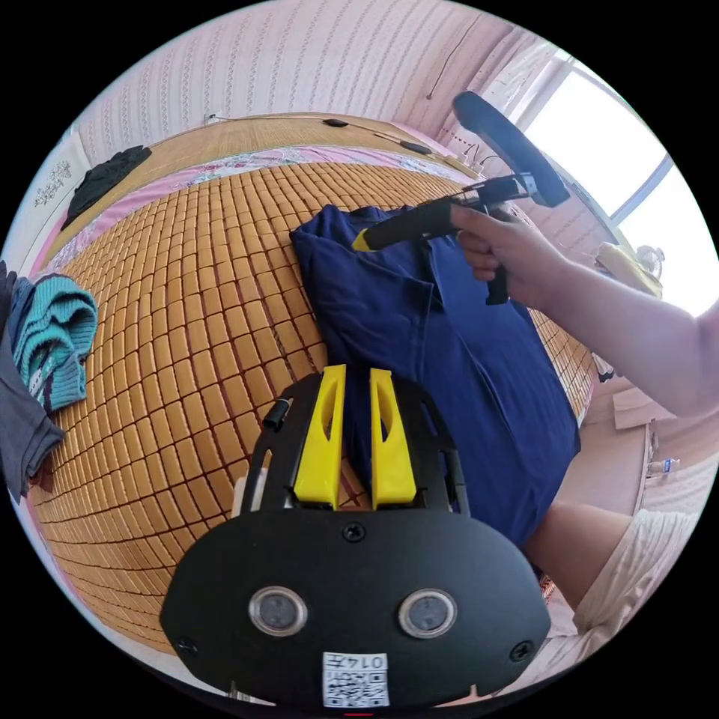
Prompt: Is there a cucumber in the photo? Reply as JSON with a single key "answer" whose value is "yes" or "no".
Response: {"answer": "no"}

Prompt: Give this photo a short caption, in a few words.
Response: Handheld grippers over clothing on a bed

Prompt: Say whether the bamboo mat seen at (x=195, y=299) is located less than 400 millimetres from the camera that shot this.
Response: Yes

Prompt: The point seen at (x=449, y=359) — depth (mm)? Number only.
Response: 326

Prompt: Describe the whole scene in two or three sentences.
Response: A fisheye view shows a room with patterned pale walls and a bright window, where a tan tiled mat covers a bed-like surface. A dark blue garment lies on the mat, and a person's hand holds a black gripper tool with a yellow tip against it. Other folded clothes sit at the left, and a black gripper with two yellow fingers fills the foreground.

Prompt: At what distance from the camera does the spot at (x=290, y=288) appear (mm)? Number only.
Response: 306

